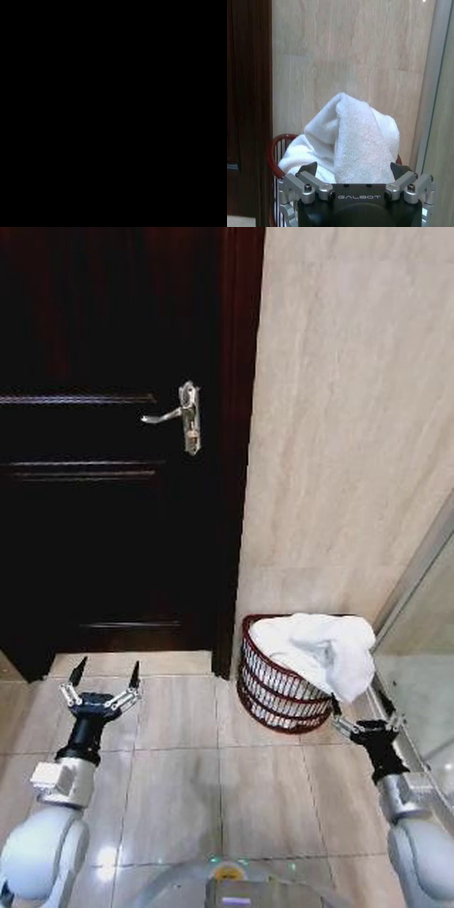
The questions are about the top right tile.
measured depth of the surface at (413, 83) (mm) = 503
the towel at (349, 141) camera range (mm) = 286
straight-line distance the surface at (277, 109) to the towel at (349, 141) (mm) = 338
the surface at (327, 10) camera distance (mm) = 477
point-to-point distance the surface at (314, 138)–the surface at (451, 106) (mm) = 475
line length the surface at (294, 52) to the surface at (327, 10) (mm) = 142
